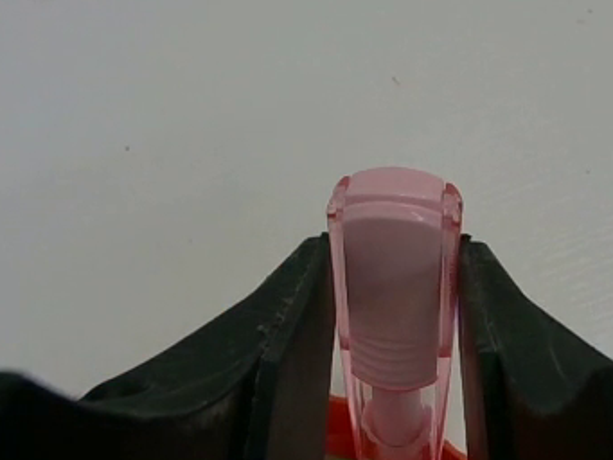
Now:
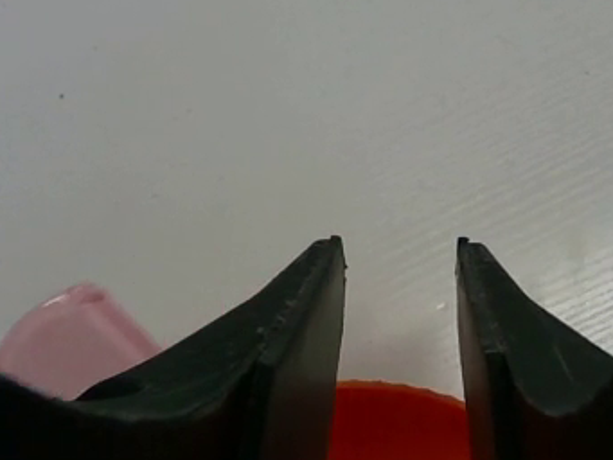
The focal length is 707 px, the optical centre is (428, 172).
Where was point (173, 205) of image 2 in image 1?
[206, 252]
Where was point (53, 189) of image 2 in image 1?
[106, 228]
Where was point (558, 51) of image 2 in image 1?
[562, 149]
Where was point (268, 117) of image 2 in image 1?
[299, 184]
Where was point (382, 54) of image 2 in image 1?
[405, 139]
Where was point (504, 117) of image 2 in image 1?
[507, 203]
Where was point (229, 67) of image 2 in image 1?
[271, 138]
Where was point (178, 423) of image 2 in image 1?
on the gripper
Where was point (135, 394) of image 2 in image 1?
on the gripper
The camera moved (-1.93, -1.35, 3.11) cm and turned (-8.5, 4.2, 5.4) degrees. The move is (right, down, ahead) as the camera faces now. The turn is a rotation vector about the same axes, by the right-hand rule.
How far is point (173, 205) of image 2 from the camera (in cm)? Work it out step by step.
Same point in image 1: (206, 252)
Lens distortion: small
Without the rotation = (206, 252) rotated by (8.5, -4.2, -5.4) degrees = (153, 171)
Disparity in y = 171 - 205 = -34 px
Pixels from centre = 171 - 172 = -1 px
Depth = (focal length * move down - pixels from centre * move ahead) / disparity = (707 * (-1.35) - (-1) * 3.11) / (-34) = (-954.45 - (-3.11)) / (-34) = -951.34 / (-34) = 28.0 cm
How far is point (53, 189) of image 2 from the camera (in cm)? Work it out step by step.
Same point in image 1: (106, 228)
Lens distortion: small
Without the rotation = (106, 228) rotated by (8.5, -4.2, -5.4) degrees = (45, 157)
Disparity in y = 157 - 189 = -32 px
Pixels from centre = 157 - 172 = -15 px
Depth = (focal length * move down - pixels from centre * move ahead) / disparity = (707 * (-1.35) - (-15) * 3.11) / (-32) = (-954.45 - (-46.65)) / (-32) = -907.8 / (-32) = 28.4 cm
